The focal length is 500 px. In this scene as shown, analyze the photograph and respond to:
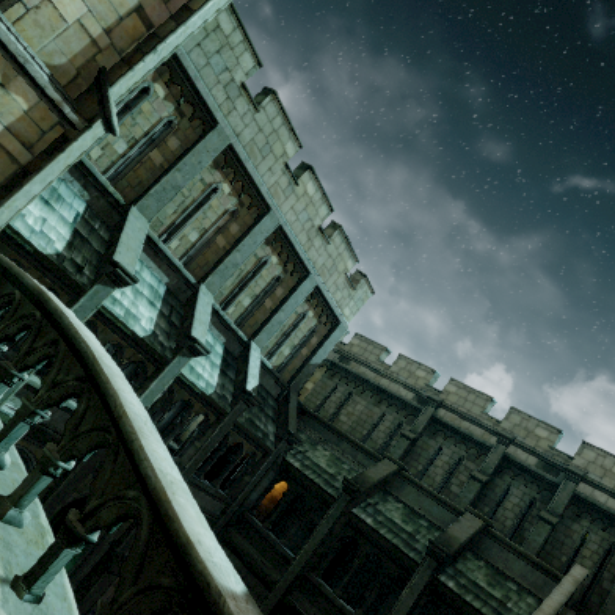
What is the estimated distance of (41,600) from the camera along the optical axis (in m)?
3.07

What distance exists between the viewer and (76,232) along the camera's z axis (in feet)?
39.8

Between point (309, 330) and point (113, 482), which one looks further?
point (309, 330)

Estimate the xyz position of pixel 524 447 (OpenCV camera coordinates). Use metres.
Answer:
(8.75, 5.71, 19.55)

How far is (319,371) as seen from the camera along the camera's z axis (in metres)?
26.7

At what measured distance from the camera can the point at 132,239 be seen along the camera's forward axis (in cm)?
1302

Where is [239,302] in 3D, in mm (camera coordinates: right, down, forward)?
(-2290, -107, 17221)

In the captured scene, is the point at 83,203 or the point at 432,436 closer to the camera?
the point at 83,203

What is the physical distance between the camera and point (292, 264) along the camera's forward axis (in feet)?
60.3

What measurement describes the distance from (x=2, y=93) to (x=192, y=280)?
739cm

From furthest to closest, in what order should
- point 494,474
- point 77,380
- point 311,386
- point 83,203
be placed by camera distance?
1. point 311,386
2. point 494,474
3. point 83,203
4. point 77,380

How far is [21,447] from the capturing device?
12329mm

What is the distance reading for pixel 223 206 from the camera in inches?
616

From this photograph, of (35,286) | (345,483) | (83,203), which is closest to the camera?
(35,286)

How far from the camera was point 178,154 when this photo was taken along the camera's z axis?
14.1 metres

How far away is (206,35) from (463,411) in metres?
17.0

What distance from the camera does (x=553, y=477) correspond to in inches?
729

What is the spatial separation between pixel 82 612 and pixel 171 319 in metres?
9.00

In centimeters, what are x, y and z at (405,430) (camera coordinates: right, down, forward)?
(441, 558, 2196)

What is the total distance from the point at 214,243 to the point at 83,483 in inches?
308

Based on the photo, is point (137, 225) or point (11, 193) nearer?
point (11, 193)

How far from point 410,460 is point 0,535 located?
20.1 m

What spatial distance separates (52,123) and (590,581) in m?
20.4
